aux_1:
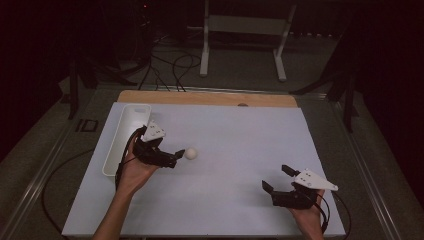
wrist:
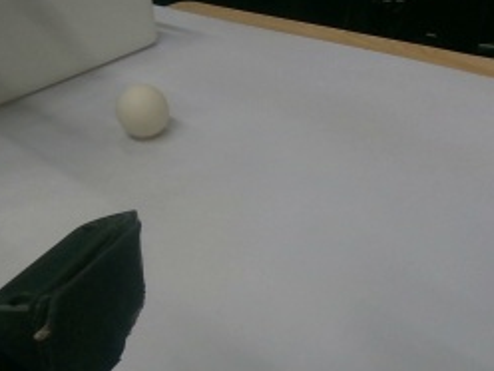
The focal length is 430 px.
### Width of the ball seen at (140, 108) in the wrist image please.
4 cm

